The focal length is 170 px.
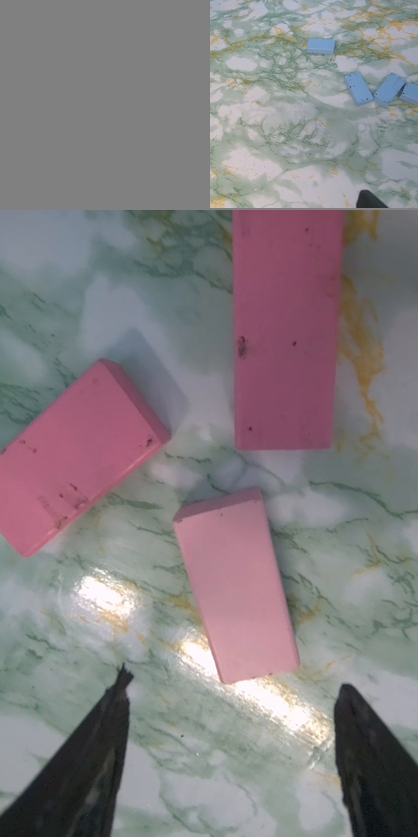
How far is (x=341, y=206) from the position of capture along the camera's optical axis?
0.277m

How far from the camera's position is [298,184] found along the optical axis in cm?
28.3

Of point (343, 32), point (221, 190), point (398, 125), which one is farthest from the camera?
point (343, 32)

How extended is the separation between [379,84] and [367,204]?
0.315 m

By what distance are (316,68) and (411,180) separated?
9.56 inches

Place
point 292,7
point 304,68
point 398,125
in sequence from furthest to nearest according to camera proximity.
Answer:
point 292,7, point 304,68, point 398,125

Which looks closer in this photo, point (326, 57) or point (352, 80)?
point (352, 80)

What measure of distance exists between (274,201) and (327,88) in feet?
0.724

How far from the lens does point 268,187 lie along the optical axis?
275 millimetres

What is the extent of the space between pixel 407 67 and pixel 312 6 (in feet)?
0.885

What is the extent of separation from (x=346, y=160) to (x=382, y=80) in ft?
0.558

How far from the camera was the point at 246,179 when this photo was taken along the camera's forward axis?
276 mm

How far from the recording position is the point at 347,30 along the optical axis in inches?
17.26

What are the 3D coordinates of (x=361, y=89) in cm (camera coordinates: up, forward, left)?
(2.5, 35.2, -8.3)

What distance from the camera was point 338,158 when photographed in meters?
0.308

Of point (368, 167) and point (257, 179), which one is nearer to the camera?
point (257, 179)

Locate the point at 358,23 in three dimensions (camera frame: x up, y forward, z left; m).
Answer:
(0.183, 0.451, -0.101)

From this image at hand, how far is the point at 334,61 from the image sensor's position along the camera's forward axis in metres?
0.396

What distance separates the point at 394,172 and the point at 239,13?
0.510m

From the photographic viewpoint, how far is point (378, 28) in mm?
445

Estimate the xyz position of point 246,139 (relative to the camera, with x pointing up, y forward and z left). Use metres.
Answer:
(-0.063, 0.306, 0.128)

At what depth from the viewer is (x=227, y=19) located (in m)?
0.451

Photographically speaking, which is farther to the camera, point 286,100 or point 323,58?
point 323,58
